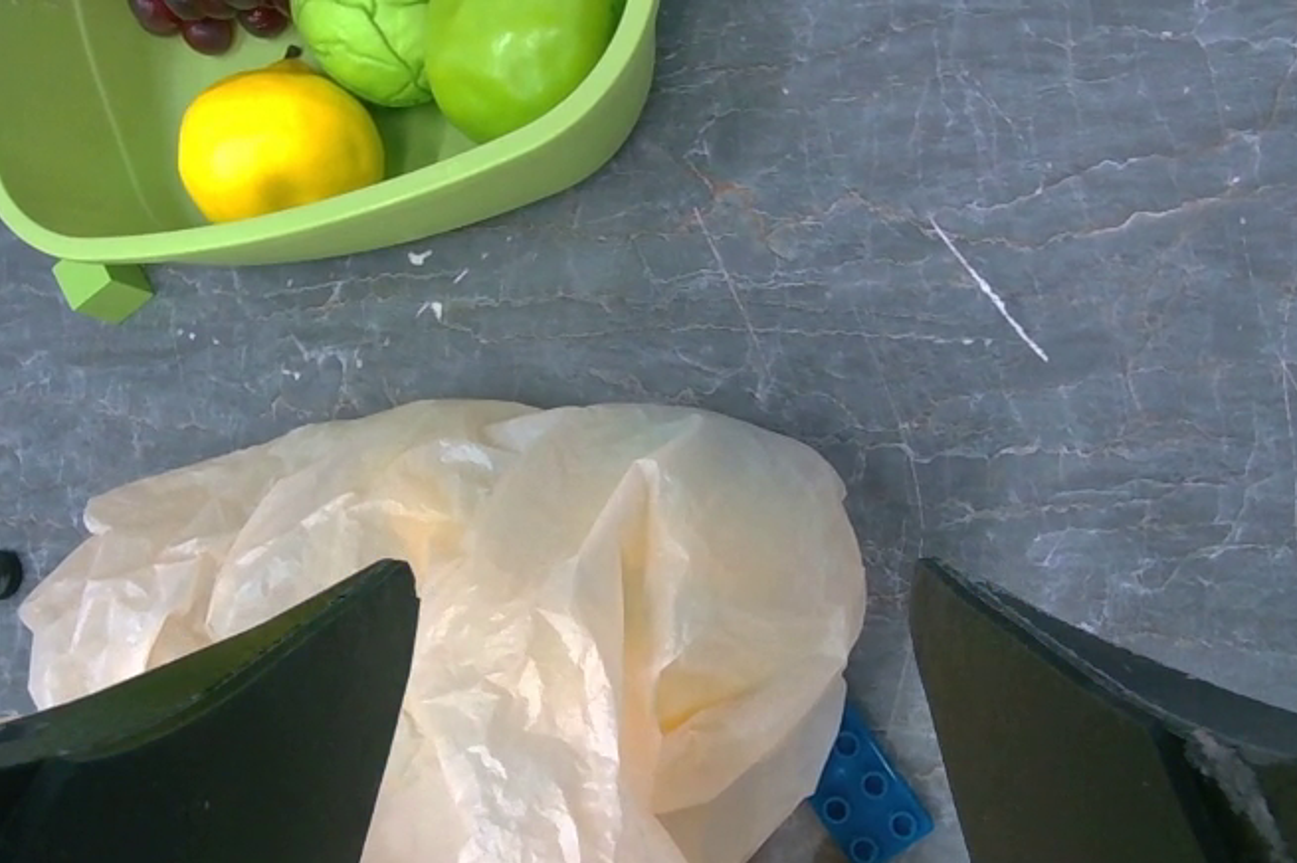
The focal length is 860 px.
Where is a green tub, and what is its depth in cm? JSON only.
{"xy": [82, 84], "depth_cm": 36.5}
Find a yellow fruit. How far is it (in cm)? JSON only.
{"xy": [280, 143], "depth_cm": 31.4}
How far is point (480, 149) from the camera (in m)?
0.273
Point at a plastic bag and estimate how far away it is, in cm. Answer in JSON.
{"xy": [622, 535], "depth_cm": 22.9}
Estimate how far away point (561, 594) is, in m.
0.216
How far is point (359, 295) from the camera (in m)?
0.371
